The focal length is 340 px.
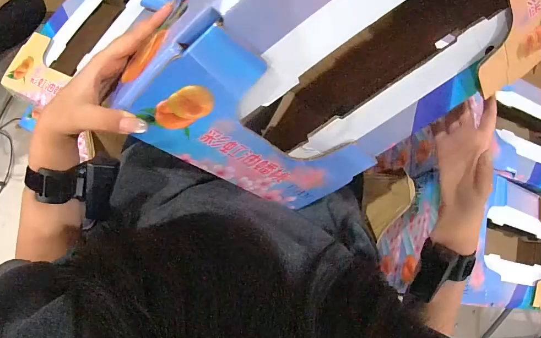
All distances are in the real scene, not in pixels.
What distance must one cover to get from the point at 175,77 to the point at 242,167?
0.421 ft

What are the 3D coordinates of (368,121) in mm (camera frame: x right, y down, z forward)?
(95, -46, 318)

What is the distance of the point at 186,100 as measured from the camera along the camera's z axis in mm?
254

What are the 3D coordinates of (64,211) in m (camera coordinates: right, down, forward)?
(-0.208, 0.041, 0.295)

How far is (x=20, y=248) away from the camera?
10.93 inches

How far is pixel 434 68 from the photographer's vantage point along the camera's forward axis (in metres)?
0.278

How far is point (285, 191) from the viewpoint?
0.382m

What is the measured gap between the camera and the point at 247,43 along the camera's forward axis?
22.6 cm

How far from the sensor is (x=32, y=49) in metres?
0.515

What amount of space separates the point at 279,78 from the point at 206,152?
101 millimetres

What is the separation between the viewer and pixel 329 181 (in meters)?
0.378

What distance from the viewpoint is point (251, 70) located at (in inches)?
9.64

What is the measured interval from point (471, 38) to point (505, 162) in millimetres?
440

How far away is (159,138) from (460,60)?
0.937 feet

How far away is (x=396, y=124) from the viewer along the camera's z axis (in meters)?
0.327

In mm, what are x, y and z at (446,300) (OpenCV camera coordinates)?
(220, 154, 351)
